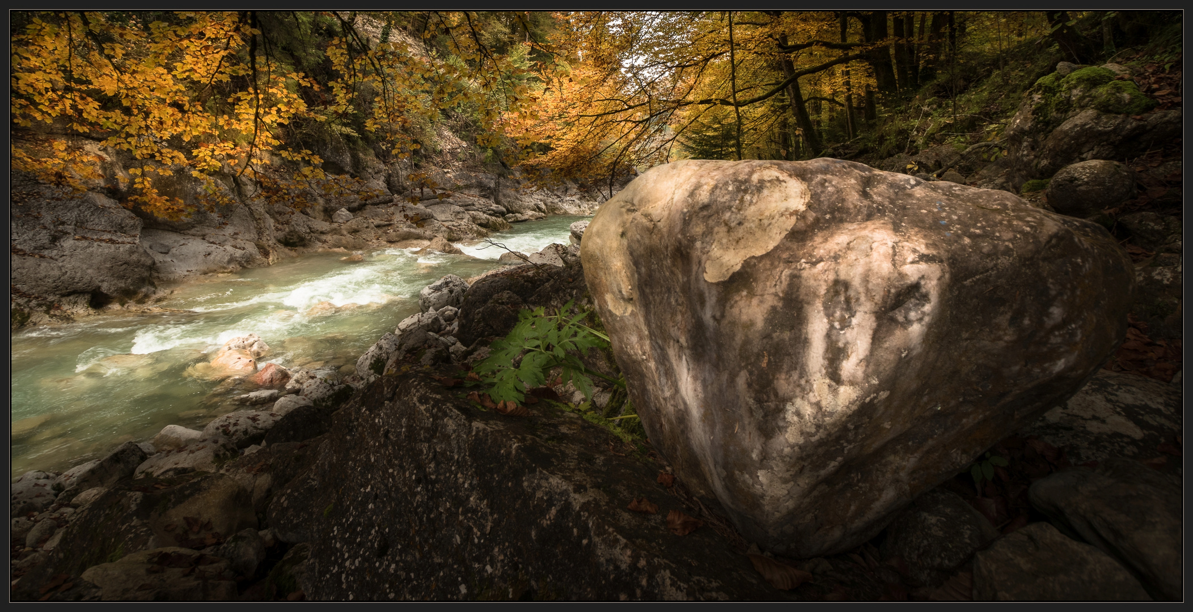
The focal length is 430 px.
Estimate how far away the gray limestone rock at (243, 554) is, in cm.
259.8
